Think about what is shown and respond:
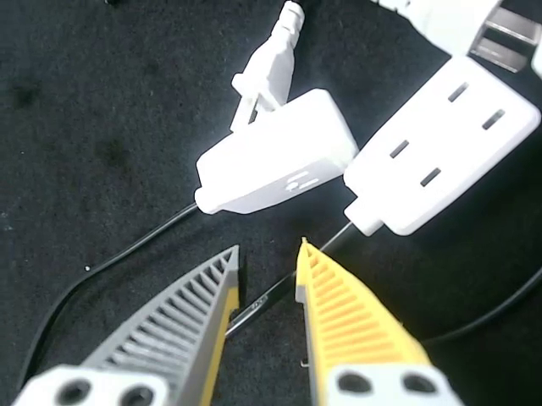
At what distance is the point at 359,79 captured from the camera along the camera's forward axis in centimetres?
13.9

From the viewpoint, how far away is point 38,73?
7.46 inches

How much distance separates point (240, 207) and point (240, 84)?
0.142 feet

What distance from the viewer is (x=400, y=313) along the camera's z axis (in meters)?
0.127

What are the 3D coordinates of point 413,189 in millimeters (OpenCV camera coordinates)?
(44, -3, 113)

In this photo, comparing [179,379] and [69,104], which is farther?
[69,104]

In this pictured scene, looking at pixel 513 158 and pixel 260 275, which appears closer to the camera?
pixel 513 158

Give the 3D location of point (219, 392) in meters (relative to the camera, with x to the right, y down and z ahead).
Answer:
(-0.016, 0.073, 0.144)

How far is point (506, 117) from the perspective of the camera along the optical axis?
104mm

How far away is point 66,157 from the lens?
0.587ft

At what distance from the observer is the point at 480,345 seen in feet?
0.390

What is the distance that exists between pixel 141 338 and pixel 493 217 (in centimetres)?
10.8

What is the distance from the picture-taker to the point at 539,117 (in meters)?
0.102

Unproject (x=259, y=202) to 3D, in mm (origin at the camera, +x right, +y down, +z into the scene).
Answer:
(-1, 2, 133)

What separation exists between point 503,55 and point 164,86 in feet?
0.408

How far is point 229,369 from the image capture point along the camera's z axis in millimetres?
144

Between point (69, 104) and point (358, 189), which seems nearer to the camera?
point (358, 189)

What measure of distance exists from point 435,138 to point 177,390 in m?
0.093

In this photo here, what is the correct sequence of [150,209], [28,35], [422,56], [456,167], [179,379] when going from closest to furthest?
[179,379], [456,167], [422,56], [150,209], [28,35]

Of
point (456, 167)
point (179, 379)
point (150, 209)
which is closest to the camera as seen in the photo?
point (179, 379)

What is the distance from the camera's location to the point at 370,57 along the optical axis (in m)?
0.138

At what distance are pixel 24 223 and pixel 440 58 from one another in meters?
0.190
